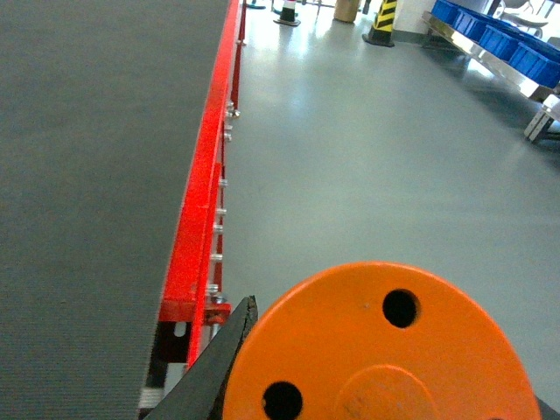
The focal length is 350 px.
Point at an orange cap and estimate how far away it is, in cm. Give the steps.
Position in the image: (385, 351)
Endpoints: (245, 340), (508, 340)
Size in the image = 508 - 245 = 263 px
True size ~ 5.2 cm
Depth = focal length * true size / size in the image = 350 * 5.2 / 263 = 6.9 cm
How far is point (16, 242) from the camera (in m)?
0.330
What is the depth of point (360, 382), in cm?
6.6
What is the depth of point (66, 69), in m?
0.609
